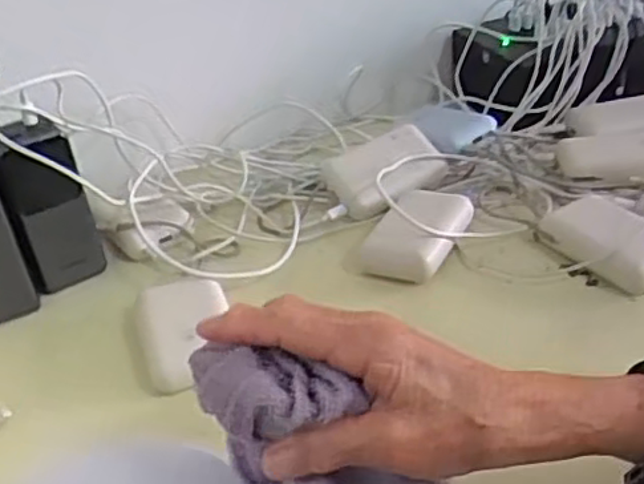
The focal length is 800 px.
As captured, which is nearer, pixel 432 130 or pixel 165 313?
pixel 165 313

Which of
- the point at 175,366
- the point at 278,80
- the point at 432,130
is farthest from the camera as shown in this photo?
the point at 278,80

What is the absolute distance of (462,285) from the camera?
597mm

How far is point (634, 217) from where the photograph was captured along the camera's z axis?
598 mm

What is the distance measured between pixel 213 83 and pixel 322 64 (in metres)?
0.140

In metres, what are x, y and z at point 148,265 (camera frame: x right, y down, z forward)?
(-0.145, 0.019, 0.670)

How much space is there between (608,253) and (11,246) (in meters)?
0.436

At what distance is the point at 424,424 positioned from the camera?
0.342 metres

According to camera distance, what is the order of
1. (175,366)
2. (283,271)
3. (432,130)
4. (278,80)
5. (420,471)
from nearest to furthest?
(420,471) < (175,366) < (283,271) < (432,130) < (278,80)

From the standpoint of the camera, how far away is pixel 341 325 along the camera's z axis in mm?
357

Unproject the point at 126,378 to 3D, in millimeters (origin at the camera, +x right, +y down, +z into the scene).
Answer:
(-133, 93, 549)

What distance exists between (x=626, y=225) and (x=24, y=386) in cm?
44.8

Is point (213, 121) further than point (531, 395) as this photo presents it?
Yes

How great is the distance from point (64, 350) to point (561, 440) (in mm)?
378

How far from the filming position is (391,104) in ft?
2.847

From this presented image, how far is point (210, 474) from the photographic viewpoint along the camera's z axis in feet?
1.408

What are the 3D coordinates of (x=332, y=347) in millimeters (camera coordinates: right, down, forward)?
(5, 46, 352)

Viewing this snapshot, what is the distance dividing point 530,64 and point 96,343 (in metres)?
0.464

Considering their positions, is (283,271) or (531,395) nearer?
(531,395)

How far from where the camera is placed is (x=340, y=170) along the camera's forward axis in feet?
2.229

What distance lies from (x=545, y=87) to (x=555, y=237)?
203 millimetres

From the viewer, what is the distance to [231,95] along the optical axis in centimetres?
104.4

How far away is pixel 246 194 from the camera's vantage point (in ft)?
2.456
